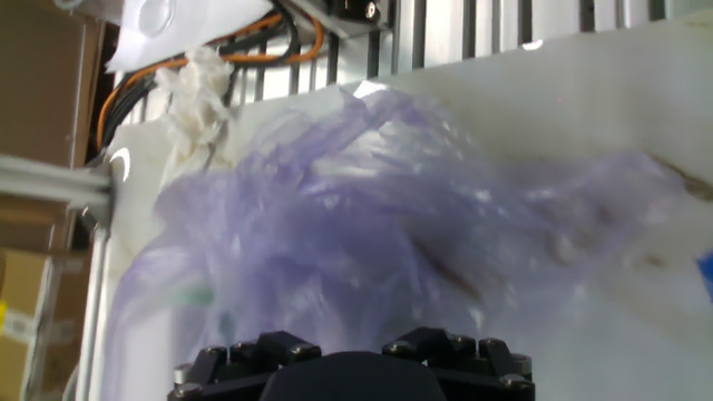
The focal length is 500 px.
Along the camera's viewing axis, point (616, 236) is 30.0 cm out.
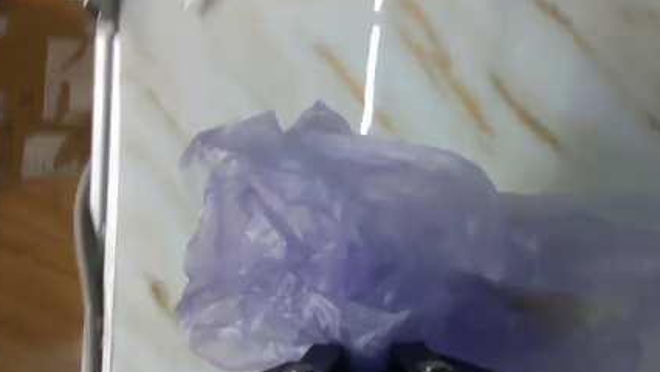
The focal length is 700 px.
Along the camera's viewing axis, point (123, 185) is 59.3 cm out.
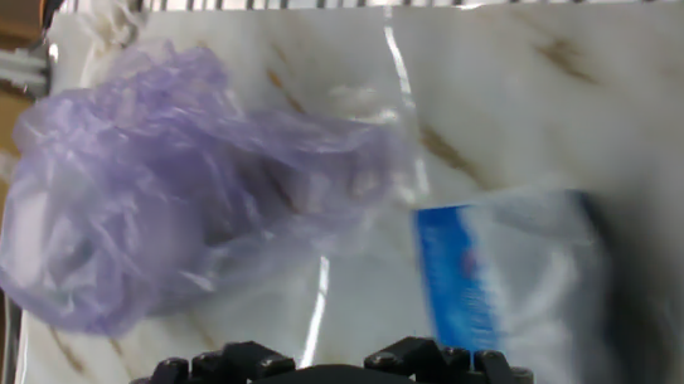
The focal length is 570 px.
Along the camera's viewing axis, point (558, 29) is 35.2 cm out.
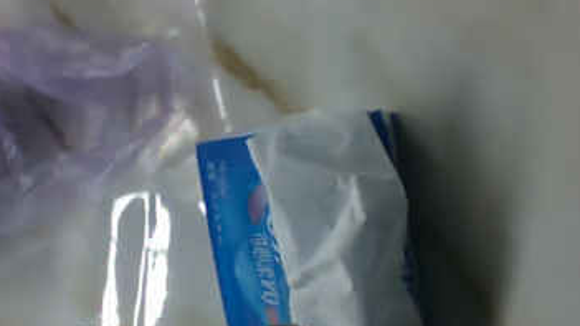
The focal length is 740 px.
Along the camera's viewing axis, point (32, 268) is 50.2 cm out.
